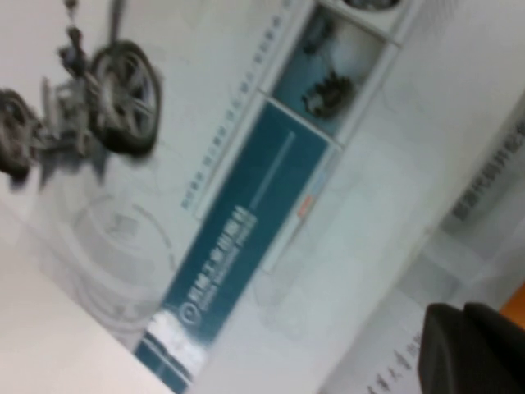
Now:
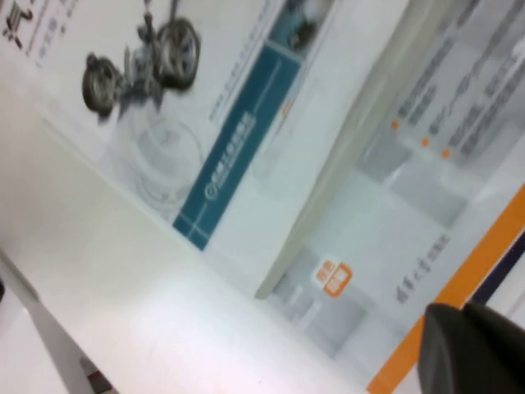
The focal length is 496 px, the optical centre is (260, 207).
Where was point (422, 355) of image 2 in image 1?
on the gripper
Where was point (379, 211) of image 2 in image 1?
[342, 283]
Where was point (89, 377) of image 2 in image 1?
out of view
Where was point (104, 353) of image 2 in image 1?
out of view
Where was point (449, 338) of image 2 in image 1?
on the gripper
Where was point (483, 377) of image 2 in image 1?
on the gripper
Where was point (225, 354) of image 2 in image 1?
out of view
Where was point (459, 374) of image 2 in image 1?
on the gripper
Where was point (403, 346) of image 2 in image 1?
out of view
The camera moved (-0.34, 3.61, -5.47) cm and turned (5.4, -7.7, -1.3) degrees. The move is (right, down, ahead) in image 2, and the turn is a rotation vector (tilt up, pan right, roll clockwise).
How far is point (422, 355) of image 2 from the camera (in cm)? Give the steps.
In image 1: it moves with the camera, so can't triangulate
Estimated depth ≈ 11.8 cm
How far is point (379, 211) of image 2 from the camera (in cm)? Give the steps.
In image 1: (342, 283)
Lens distortion: small
Without the rotation = (342, 283) rotated by (-5.4, 7.7, 1.3) degrees = (412, 338)
Disparity in y = 338 − 211 = 127 px
Pixels from centre = 338 − 207 = 131 px
Depth = (focal length × move down − pixels from centre × move ahead) / disparity = (496 × 3.61 − 131 × (-5.47)) / 127 = (1790.56 − (-716.57)) / 127 = 2507.13 / 127 = 19.7 cm
